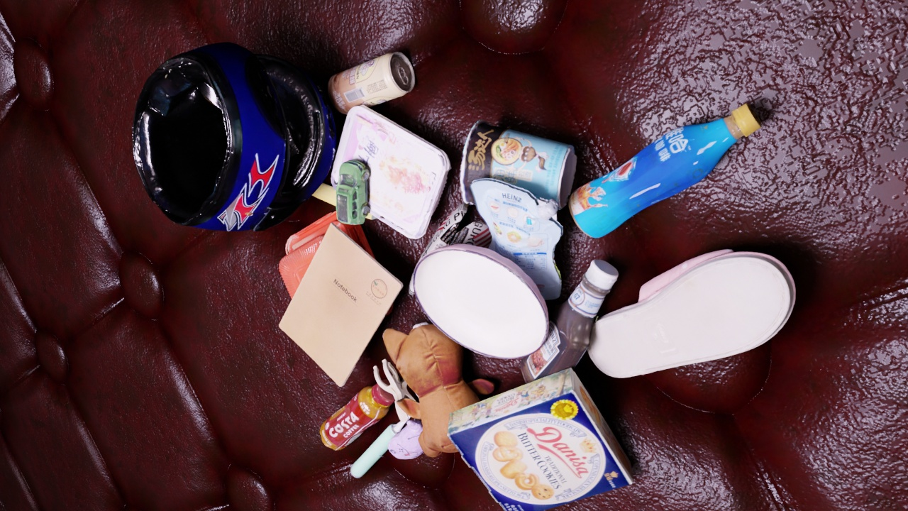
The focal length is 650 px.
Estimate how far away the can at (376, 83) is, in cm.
90.1
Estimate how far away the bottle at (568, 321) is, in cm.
83.1
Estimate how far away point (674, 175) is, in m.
0.694
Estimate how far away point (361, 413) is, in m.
1.052
